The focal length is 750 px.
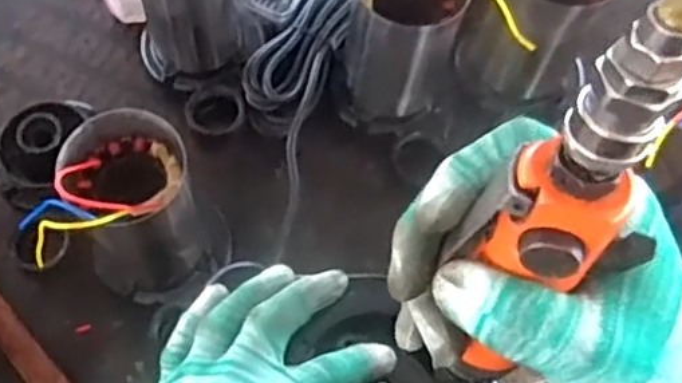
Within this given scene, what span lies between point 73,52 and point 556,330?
2.074 feet

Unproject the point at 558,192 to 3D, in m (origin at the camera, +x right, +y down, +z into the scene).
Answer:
(0.065, 0.000, 0.239)

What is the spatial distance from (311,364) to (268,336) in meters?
0.026

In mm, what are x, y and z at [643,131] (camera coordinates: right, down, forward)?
(82, -17, 217)

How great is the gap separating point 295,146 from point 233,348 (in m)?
0.308

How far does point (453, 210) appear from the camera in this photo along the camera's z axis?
0.277m

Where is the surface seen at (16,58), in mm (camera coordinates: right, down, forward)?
(-338, -139, 744)

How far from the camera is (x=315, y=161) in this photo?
706mm

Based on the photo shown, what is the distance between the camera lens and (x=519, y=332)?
0.253 meters

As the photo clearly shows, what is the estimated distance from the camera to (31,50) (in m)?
0.749

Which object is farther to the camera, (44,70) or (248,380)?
(44,70)

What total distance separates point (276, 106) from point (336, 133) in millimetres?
63

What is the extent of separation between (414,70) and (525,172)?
1.418 ft

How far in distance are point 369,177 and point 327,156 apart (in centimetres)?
4.5

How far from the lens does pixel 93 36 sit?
0.755m

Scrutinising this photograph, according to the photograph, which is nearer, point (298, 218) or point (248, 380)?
point (248, 380)

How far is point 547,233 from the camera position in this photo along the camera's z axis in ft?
0.820

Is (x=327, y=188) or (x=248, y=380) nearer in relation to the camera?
(x=248, y=380)

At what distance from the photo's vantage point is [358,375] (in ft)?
1.264

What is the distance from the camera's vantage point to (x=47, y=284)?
63.6cm

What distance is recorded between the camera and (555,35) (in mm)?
665
